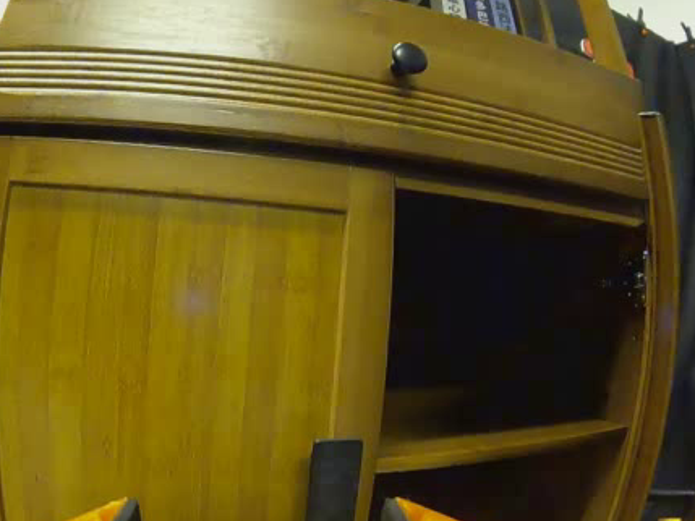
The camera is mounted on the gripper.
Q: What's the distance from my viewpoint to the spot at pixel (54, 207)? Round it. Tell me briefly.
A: 10 inches, roughly.
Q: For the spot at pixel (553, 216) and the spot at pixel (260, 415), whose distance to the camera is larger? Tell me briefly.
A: The spot at pixel (553, 216), by depth.
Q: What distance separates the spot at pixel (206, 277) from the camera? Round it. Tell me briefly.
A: 11 inches or so.
